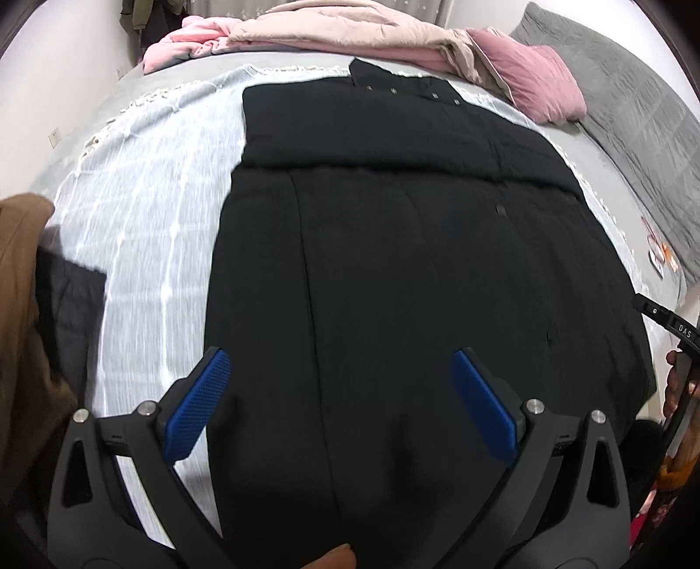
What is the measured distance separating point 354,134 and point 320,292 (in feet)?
0.619

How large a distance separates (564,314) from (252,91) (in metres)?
0.495

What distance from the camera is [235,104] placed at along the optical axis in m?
0.333

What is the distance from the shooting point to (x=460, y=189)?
265 millimetres

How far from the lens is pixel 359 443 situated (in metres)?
0.141

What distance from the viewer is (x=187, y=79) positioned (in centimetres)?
41.0

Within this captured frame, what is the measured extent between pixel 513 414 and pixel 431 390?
0.104 metres

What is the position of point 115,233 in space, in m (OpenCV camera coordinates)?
(-0.227, -0.044, 0.192)

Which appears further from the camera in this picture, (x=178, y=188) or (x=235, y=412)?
(x=178, y=188)

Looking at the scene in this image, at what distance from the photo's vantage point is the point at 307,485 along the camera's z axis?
124 mm

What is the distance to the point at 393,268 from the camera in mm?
199

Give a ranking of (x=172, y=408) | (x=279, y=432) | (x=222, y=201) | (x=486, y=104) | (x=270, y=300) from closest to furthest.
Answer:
(x=172, y=408) < (x=279, y=432) < (x=270, y=300) < (x=222, y=201) < (x=486, y=104)

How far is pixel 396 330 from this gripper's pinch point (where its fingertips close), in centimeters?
5.9

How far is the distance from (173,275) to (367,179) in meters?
0.195

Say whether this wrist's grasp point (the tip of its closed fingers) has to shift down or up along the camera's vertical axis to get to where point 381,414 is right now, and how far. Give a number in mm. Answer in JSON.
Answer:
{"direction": "down", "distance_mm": 51}

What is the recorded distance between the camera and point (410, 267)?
0.661 feet

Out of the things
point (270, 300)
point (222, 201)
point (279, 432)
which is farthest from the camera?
point (222, 201)

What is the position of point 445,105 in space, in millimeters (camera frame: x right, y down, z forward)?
(164, -273, 337)

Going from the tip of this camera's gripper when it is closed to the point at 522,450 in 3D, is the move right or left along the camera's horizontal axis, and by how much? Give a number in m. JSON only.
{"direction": "right", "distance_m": 0.048}

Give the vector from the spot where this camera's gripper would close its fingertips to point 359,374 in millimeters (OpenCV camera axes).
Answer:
(11, 26, 31)

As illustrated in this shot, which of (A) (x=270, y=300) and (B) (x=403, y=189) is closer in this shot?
(A) (x=270, y=300)

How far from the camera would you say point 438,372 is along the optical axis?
6.54 inches

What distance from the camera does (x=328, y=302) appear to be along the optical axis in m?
0.180

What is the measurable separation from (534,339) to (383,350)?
14.3cm

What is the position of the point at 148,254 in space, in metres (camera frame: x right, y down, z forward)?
(-0.169, -0.020, 0.188)

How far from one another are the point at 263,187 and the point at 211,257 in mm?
82

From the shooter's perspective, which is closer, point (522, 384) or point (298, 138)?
point (522, 384)
